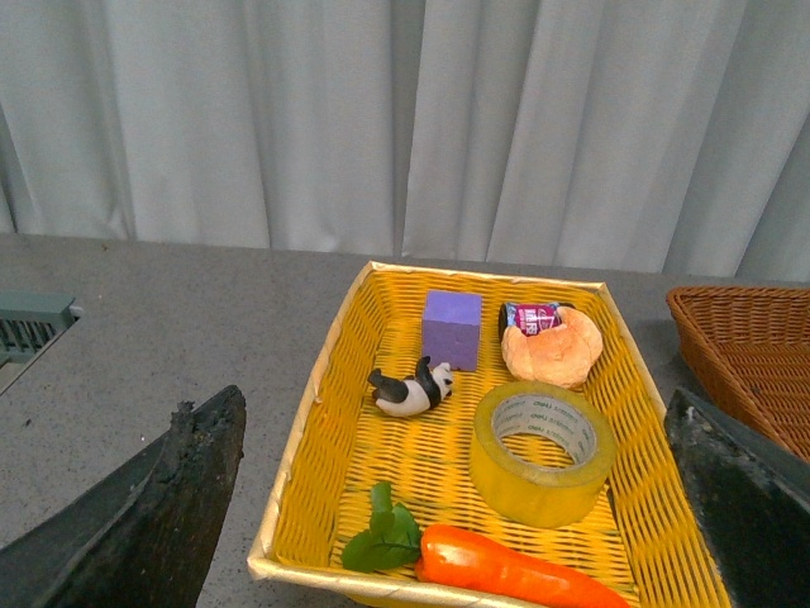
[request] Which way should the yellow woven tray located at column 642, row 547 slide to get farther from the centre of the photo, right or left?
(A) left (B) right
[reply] B
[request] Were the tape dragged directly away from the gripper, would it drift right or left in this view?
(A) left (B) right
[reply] B
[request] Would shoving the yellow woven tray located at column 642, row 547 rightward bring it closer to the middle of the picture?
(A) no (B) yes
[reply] A
